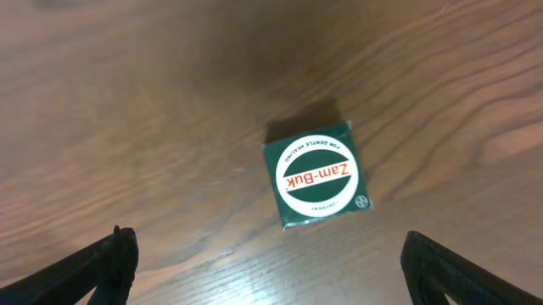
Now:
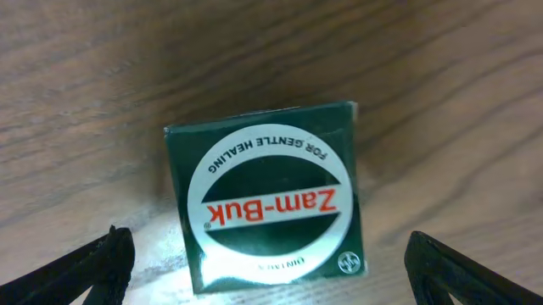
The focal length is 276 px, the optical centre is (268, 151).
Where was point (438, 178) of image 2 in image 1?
[409, 158]
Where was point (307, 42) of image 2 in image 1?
[322, 96]
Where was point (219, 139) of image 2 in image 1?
[288, 145]
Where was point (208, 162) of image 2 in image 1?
[284, 157]
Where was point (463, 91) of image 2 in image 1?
[412, 108]
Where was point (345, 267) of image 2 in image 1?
[360, 204]
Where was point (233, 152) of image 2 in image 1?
[295, 150]
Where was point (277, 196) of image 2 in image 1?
[319, 170]
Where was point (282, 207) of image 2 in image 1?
[322, 175]
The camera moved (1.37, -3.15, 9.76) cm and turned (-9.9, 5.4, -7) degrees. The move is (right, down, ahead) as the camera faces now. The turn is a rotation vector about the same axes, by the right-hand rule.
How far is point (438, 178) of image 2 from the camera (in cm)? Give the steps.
In image 1: (409, 158)
Lens distortion: small
Corrected for the turn = (409, 158) rotated by (9.9, -5.4, 7) degrees = (379, 126)
Disparity in x = 379 − 438 = -59 px
Pixels from centre = 379 − 268 = 111 px
Depth = (focal length × move right − pixels from centre × move ahead) ÷ disparity = (276 × 1.37 − 111 × 9.76) ÷ (-59) = (378.12 − 1083.36) ÷ (-59) = -705.24 ÷ (-59) = 12.0 cm
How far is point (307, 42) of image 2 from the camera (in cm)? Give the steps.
In image 1: (322, 96)
Lens distortion: small
Corrected for the turn = (322, 96) rotated by (9.9, -5.4, 7) degrees = (307, 51)
Disparity in y = 51 − 42 = 9 px, too small to triangulate
Depth ≈ 11.0 cm
